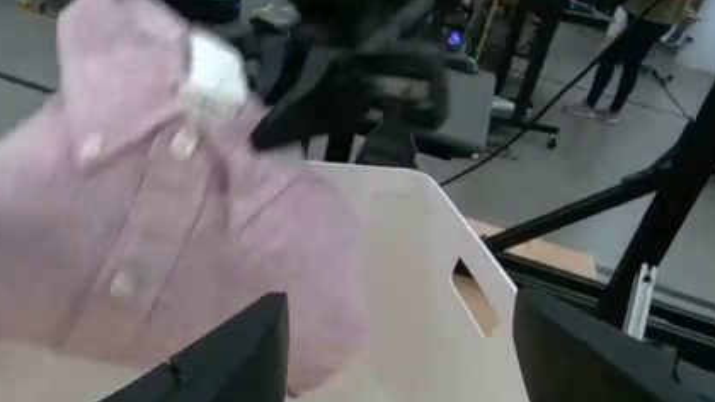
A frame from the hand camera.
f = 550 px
The spot at 143,140 and the spot at 559,278 differ in depth, and the closer of them is the spot at 143,140.
The spot at 259,166 is at a depth of 0.33 metres.
The distance between the lens and the spot at 458,293 is 0.48 metres.
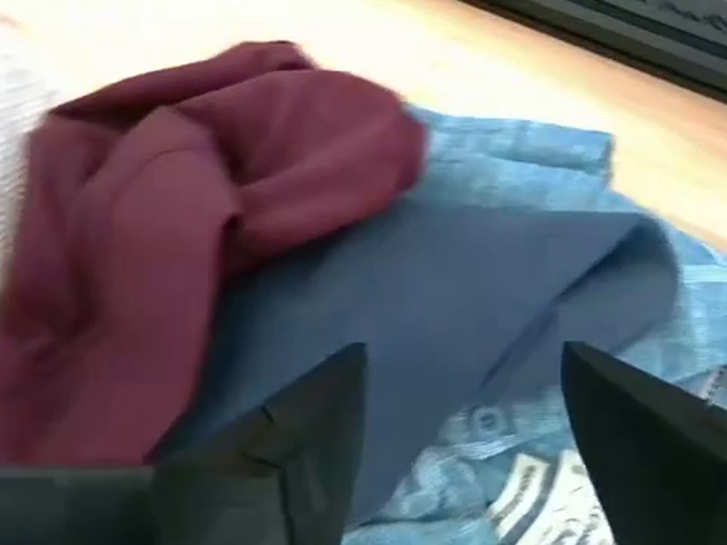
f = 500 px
The spot at 607,368 and the spot at 136,302 differ in depth, and the closer of them is the spot at 607,368.
The spot at 680,42 is at a depth of 0.23 metres.
The distance between the lens and the spot at 328,177 is 0.17 metres.
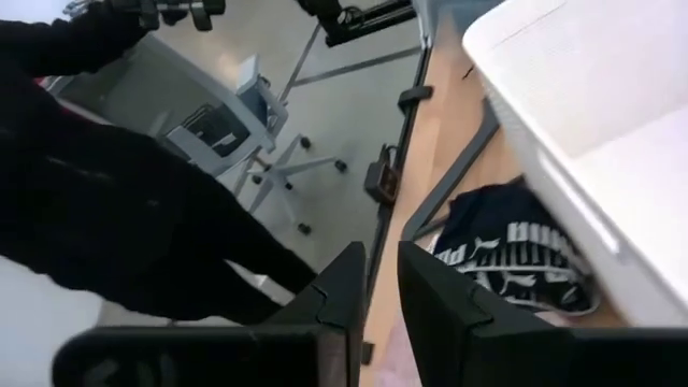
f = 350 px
The spot at 75,125 and the spot at 316,109 differ in depth, and the closer of them is the spot at 75,125.
The spot at 653,127 is at a depth of 0.36 metres.
The distance between the lens and the spot at 464,287 is 0.07 metres.
